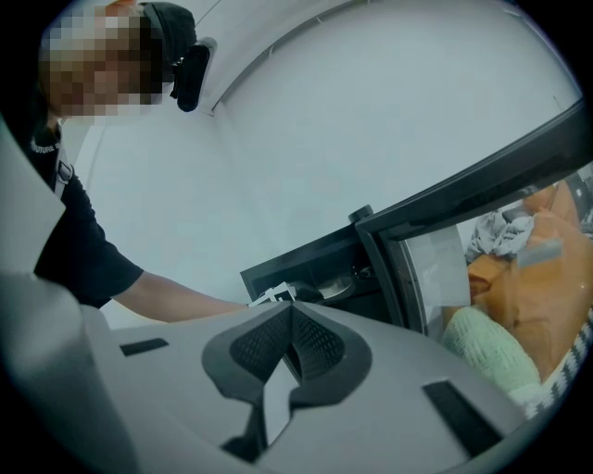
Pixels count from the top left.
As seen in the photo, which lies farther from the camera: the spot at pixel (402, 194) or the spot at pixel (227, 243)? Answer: the spot at pixel (227, 243)
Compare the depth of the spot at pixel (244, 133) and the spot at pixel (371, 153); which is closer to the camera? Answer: the spot at pixel (371, 153)
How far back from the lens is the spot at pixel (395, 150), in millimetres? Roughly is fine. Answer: 545 millimeters
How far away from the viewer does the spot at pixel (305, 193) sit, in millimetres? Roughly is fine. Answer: 789 millimeters
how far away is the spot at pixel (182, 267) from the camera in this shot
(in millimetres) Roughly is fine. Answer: 512 millimeters
